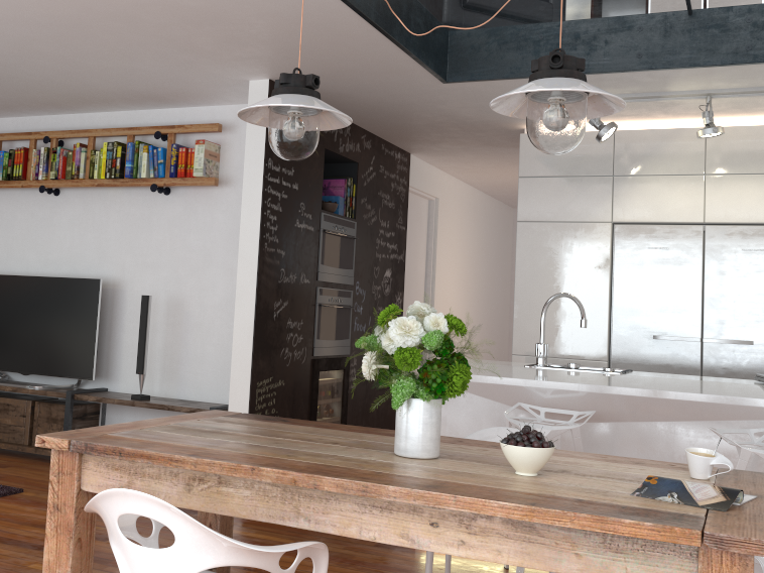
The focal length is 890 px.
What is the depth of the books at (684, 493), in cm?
218.4
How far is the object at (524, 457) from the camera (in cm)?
237.0
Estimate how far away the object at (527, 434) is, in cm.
237.4
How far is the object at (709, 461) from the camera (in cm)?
244.4
